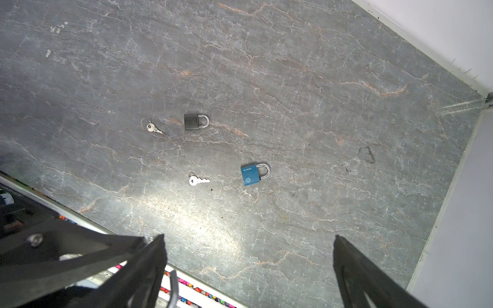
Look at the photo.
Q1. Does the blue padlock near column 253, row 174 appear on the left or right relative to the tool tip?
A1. right

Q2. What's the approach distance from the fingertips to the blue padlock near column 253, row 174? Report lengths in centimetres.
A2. 24.5 cm

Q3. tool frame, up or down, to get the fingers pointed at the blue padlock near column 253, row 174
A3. down

